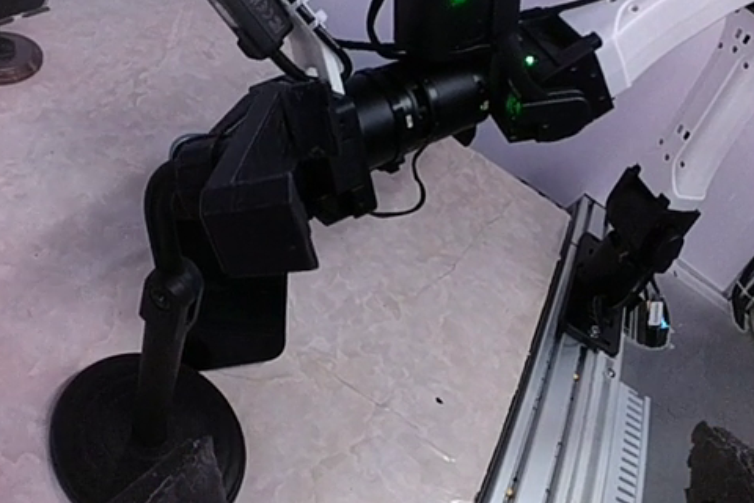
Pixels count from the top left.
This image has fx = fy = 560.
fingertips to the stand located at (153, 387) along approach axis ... 9.0 centimeters
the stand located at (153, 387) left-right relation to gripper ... left
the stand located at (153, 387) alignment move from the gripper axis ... 13.0 centimeters left, 8.0 centimeters down
